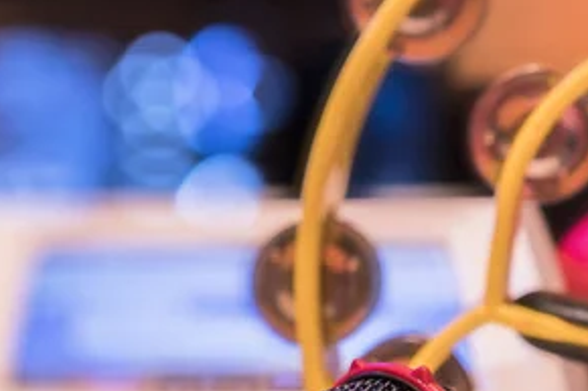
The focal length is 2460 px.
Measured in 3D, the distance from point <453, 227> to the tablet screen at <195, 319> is 9.1 cm.
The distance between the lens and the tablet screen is 80.1 cm.
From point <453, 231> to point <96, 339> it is 12.4 cm.
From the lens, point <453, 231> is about 81.0 cm away.
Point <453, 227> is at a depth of 81.1 cm.
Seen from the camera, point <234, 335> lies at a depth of 79.2 cm.
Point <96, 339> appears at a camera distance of 79.1 cm.
